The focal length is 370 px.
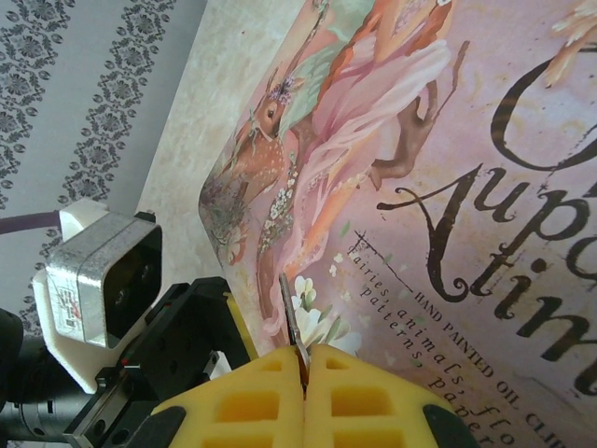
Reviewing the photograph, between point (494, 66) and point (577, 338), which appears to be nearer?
point (577, 338)

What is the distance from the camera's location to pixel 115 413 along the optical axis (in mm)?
154

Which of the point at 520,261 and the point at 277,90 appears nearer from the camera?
the point at 520,261

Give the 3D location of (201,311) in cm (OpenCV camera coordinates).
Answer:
(-5.5, 4.7, 20.6)

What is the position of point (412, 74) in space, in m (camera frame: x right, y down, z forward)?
(0.033, -0.045, 0.106)

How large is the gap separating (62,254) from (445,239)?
128mm

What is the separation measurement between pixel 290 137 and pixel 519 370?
107 mm

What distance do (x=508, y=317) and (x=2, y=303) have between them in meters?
0.744

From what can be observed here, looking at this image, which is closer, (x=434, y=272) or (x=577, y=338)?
(x=577, y=338)

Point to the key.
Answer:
[291,313]

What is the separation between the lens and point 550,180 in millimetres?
73

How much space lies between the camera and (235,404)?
0.233 ft

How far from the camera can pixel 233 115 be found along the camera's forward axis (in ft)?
1.334

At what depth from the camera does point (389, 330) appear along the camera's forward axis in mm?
90

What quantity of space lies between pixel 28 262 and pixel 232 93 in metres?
0.462

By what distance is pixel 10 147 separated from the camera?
55.7 centimetres

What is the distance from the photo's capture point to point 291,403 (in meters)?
0.065

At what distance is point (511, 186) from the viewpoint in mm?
78
